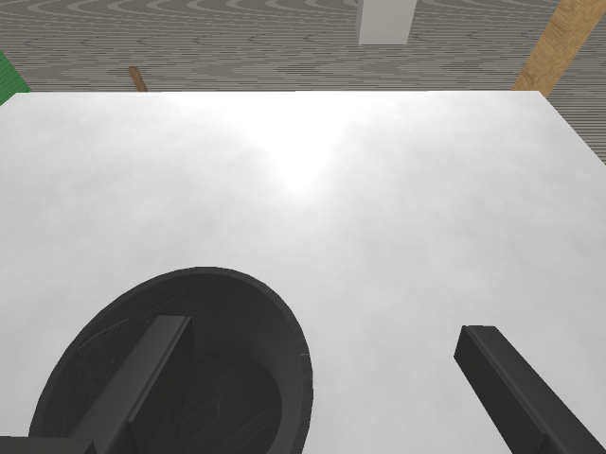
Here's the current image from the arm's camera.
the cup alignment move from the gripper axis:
left: 6 centimetres, then down: 6 centimetres
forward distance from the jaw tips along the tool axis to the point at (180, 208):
15 centimetres
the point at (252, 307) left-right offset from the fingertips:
left: 3 centimetres
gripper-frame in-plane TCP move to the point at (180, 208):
left: 11 centimetres, then up: 0 centimetres
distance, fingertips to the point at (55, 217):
26 centimetres
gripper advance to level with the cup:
4 centimetres
